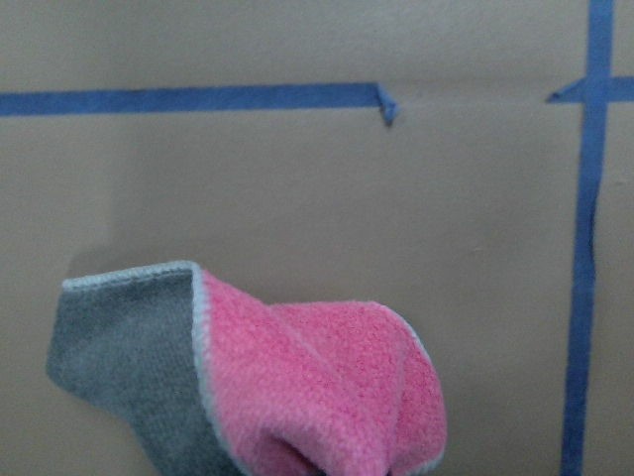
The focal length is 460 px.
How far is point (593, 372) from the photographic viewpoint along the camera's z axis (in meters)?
0.197

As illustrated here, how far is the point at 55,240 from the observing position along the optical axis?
199 mm

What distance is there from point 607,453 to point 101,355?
0.223m

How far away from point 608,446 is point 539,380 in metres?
0.044

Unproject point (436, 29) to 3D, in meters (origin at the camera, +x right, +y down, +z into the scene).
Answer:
(0.048, -0.084, 0.185)

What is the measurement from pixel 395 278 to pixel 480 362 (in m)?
0.052

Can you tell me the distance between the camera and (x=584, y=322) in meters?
0.195

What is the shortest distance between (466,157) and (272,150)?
0.080 m

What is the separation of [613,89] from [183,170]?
18.0 centimetres

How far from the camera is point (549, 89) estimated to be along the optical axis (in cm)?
18.6

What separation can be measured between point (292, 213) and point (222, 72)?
65 millimetres

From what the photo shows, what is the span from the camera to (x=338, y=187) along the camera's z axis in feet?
0.633

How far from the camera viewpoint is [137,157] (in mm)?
195

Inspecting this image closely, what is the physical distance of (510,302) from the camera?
0.195 metres

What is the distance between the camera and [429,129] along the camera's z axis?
18.9 cm

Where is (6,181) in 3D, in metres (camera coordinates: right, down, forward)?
(-0.135, -0.024, 0.198)

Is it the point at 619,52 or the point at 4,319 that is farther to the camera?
the point at 4,319

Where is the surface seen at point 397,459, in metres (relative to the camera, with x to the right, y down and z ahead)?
(0.029, 0.082, 0.168)

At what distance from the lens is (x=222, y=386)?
0.509 feet
